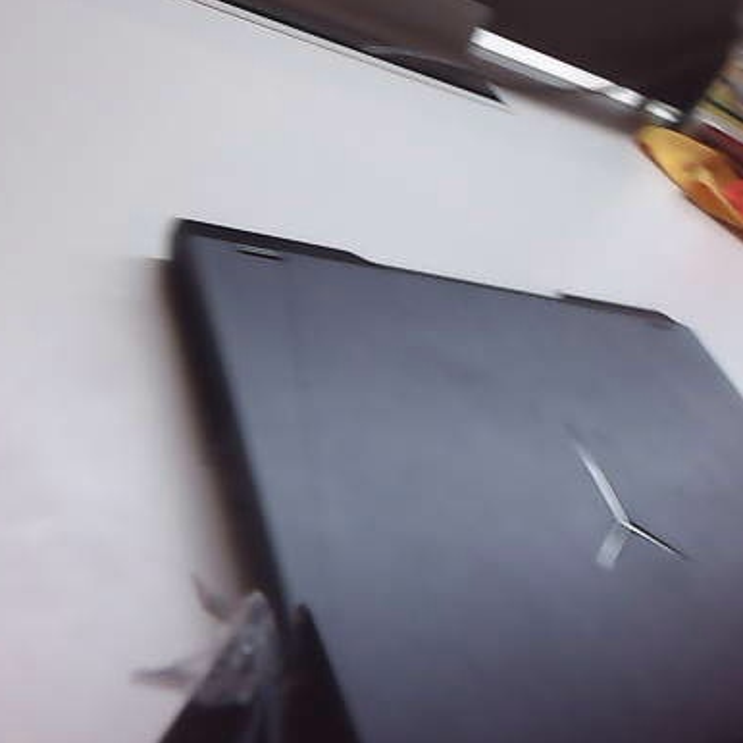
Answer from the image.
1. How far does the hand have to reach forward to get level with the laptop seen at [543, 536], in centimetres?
20.2 cm
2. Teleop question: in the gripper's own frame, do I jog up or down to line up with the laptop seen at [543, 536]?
down
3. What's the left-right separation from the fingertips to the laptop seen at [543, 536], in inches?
3.3 in to the right
